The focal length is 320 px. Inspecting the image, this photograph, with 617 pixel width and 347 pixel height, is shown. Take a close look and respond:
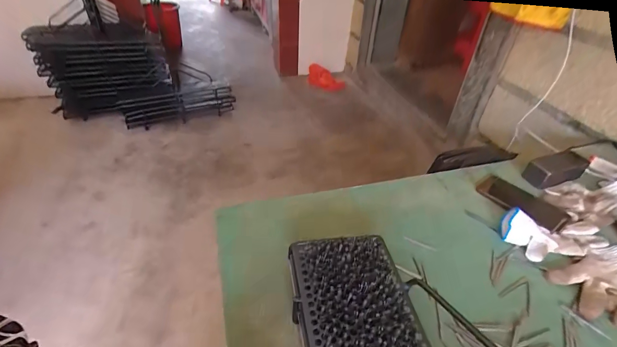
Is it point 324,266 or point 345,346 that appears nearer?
point 345,346

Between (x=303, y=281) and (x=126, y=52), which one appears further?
(x=126, y=52)

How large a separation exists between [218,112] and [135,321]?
1456 millimetres

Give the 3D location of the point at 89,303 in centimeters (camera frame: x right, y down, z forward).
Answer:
(-77.3, 45.8, 114.4)

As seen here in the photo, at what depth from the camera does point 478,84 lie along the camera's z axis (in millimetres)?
1356

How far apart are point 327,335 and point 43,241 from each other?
4.858ft

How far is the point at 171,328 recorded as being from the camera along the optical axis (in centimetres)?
109.8

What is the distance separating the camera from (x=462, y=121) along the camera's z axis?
1.498 metres

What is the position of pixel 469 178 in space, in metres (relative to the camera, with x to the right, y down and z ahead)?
(0.363, 0.011, 0.732)

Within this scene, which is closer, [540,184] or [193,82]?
[540,184]

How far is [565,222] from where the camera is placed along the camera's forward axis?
628 millimetres

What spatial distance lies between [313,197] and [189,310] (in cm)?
75.4

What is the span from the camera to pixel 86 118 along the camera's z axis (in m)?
2.035

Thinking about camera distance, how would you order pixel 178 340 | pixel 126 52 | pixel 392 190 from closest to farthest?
pixel 392 190 → pixel 178 340 → pixel 126 52

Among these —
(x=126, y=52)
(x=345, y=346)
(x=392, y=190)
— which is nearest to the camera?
(x=345, y=346)

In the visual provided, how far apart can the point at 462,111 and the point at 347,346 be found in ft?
4.500

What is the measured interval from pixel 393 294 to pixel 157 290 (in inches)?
39.84

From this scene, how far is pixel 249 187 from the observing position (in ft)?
5.519

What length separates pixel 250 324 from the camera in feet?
1.498

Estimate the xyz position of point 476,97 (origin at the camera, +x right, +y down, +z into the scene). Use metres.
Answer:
(0.731, -0.328, 1.408)

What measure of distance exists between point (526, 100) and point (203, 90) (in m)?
1.744

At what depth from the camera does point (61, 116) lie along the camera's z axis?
2.004 metres

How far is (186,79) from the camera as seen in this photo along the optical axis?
2122mm
